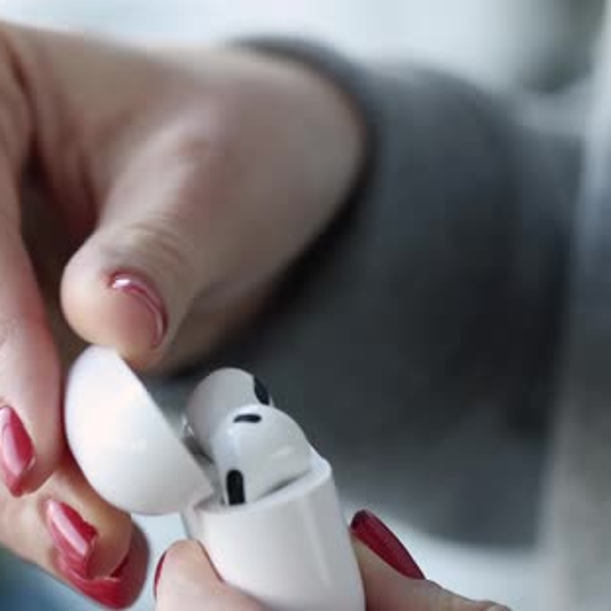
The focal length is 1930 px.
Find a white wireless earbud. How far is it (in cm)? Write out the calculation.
Pixel: (257, 453)
Edge pixels: (218, 469), (304, 435)
Size in pixels = √((304 - 218)² + (469 - 435)²) = 92 px
True size ≈ 1.7 cm
Distance = focal length · true size / size in pixels = 1930 · 1.7 / 92 = 35.7 cm
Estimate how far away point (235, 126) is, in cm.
45.1
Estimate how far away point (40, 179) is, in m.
0.456
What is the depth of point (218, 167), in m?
0.432
